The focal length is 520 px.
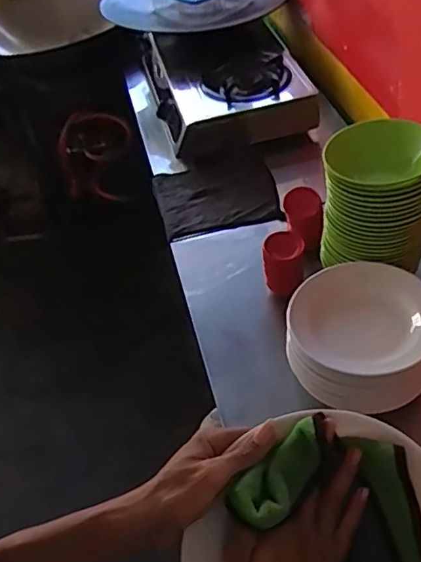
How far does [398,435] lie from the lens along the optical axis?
39.0 cm

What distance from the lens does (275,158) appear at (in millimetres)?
1363

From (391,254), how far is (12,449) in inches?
63.58

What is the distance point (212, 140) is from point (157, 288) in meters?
1.287

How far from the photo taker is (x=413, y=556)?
0.376m

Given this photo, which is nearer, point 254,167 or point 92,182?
point 254,167

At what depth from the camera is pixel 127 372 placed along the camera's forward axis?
2067 mm

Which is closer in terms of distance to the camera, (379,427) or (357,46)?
(379,427)

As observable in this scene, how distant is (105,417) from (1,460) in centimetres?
38.2

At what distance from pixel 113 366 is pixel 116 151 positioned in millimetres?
793

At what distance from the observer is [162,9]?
5.835 feet

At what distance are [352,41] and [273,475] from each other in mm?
1300

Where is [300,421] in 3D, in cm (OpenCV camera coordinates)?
(7.2, 11.3, 40.1)

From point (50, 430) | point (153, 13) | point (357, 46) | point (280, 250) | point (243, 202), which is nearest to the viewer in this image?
point (280, 250)

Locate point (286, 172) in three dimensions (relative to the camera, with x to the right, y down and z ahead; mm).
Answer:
(196, -265, 1356)

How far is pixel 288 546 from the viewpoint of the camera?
0.368m

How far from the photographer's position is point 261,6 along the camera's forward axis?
1.726 meters

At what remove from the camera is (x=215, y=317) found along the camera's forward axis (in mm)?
1021

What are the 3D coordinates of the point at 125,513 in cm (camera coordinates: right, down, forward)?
(-6.4, 17.3, 37.8)

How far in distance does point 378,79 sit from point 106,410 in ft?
4.673

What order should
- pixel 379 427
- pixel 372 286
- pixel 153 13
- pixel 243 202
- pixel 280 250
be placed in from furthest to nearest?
pixel 153 13
pixel 243 202
pixel 280 250
pixel 372 286
pixel 379 427

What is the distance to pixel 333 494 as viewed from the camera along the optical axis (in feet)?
1.281

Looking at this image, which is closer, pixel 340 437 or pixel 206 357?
pixel 340 437
